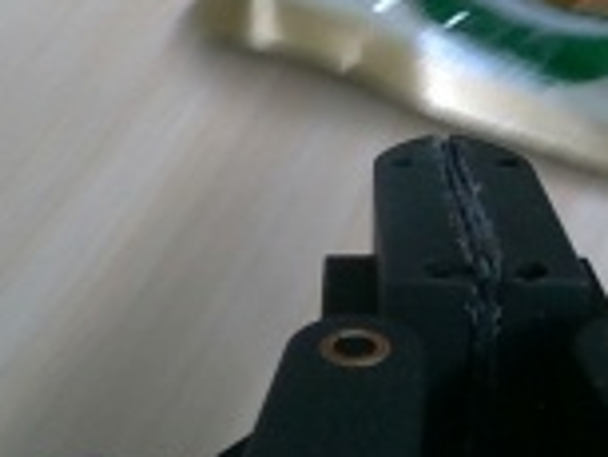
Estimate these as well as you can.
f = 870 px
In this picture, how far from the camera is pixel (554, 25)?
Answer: about 168 mm
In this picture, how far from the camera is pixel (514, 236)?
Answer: about 87 mm
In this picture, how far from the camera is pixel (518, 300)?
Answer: about 78 mm
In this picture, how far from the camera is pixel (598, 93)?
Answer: about 171 mm
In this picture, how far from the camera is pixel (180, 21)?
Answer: about 167 mm
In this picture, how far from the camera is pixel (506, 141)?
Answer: about 170 mm
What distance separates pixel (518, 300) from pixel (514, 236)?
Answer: about 11 mm
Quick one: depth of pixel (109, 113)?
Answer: about 159 mm
